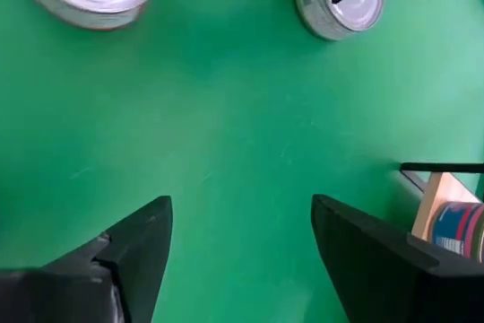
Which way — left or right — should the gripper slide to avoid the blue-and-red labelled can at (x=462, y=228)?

Left.

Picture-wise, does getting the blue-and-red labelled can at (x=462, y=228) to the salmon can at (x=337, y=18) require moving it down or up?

Up.

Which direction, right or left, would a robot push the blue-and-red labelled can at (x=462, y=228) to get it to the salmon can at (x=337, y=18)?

Left.

